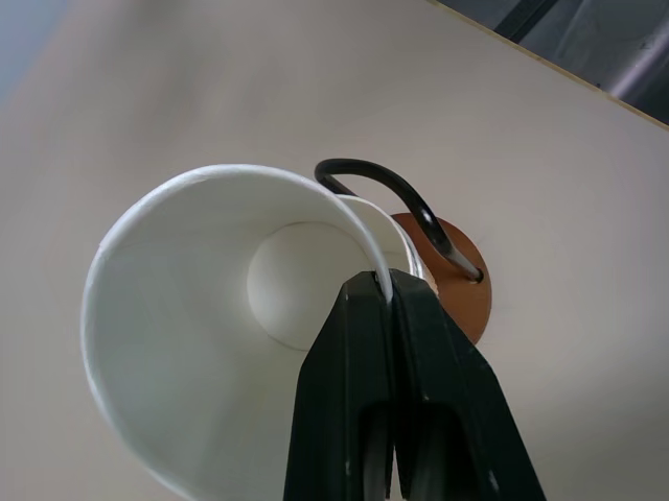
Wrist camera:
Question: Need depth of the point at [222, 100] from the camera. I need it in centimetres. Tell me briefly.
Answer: 34.9 centimeters.

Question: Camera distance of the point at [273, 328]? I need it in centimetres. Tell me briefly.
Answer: Maybe 16.1 centimeters.

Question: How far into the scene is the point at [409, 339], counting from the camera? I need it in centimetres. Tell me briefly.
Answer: About 6.6 centimeters from the camera.

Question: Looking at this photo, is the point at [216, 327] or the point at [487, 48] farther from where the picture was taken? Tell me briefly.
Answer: The farther one is the point at [487, 48].

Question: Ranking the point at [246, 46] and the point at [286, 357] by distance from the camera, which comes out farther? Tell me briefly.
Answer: That would be the point at [246, 46].

